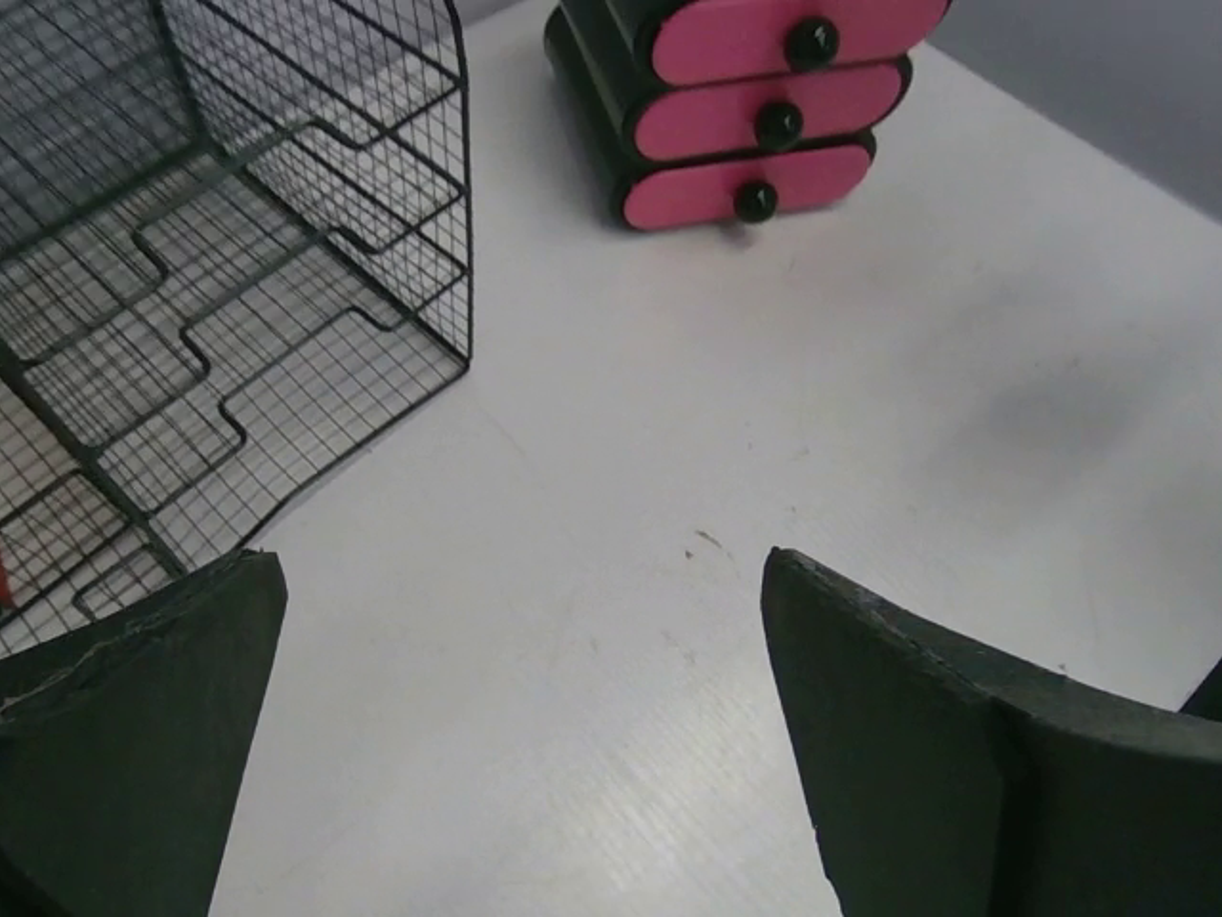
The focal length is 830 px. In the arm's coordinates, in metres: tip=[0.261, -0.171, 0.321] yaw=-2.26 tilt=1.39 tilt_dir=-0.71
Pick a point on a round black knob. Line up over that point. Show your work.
Round black knob: pixel (810, 39)
Going straight down, the gripper lands at: (485, 800)
Error right in the picture: about 0.171 m
Error up in the picture: about 0.382 m
Picture right, in the arm's axes = (cos(yaw), sin(yaw)) = (cos(-2.26), sin(-2.26)) = (-0.636, -0.772)
Picture up, in the arm's axes = (-sin(yaw), cos(yaw)) = (0.772, -0.636)
Move = error right * picture right + error up * picture up = 0.171 * (-0.636, -0.772) + 0.382 * (0.772, -0.636) = (0.186, -0.375) m
Target = tip + move = (0.261, -0.171) + (0.186, -0.375) = (0.447, -0.546) m
Length of the move = sqrt(0.186^2 + (-0.375)^2) = 0.419 m
Lined up before the move (within 0.02 m)? 0.419 >= 0.02, so no
